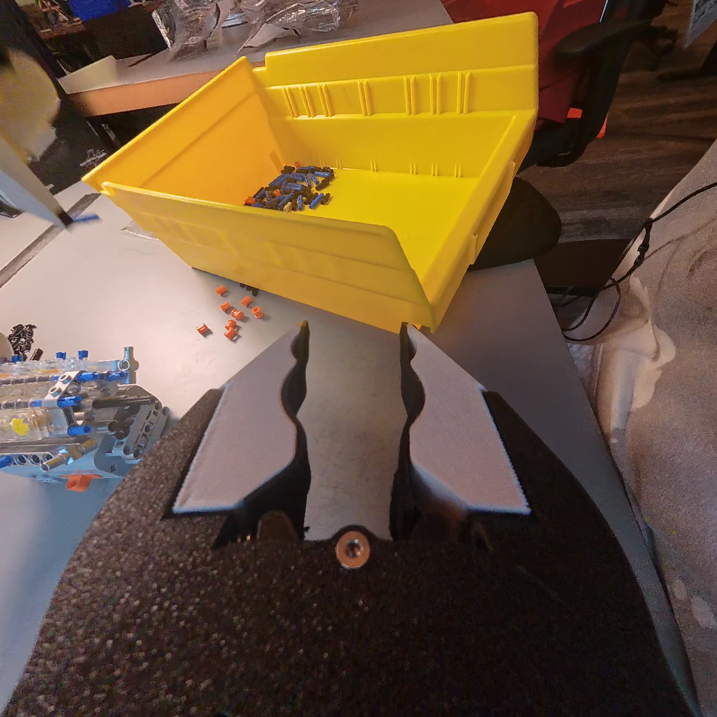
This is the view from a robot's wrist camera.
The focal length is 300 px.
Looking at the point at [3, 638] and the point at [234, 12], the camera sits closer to the point at [3, 638].
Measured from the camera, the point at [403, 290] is 16.2 centimeters away.
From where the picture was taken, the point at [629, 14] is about 76.0 centimeters away.
